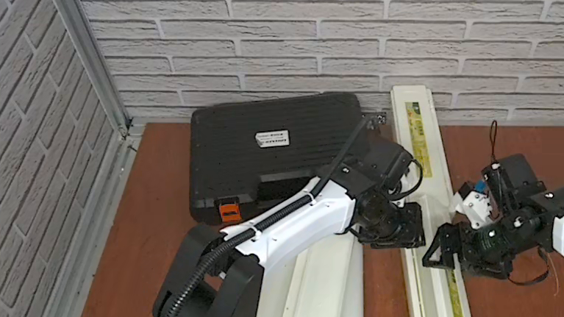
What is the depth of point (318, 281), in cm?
91.1
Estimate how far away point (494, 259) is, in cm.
77.1
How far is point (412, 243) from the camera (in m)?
0.828
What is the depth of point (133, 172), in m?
1.143
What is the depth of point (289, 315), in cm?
85.6
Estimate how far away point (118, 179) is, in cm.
115.7
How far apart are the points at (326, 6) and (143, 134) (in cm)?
51.8
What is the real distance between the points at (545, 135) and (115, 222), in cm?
95.2
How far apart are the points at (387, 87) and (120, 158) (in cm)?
62.1
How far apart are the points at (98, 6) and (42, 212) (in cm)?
41.0
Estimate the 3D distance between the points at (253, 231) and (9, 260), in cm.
56.0
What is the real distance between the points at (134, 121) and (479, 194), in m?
0.841
